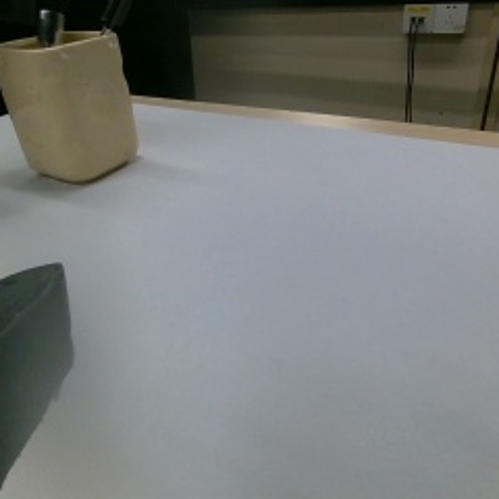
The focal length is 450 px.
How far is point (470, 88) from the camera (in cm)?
131.5
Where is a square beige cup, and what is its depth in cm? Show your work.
Location: (61, 80)
Opposite edges: (53, 46), (84, 182)
Span in the image = sqrt((84 - 53)**2 + (182 - 46)**2) = 139 px
Real span ~ 10.5 cm
Distance from the camera = focal length * real span / span in the image = 450 * 10.5 / 139 = 34.0 cm
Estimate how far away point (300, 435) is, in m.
0.169
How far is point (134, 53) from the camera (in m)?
1.148
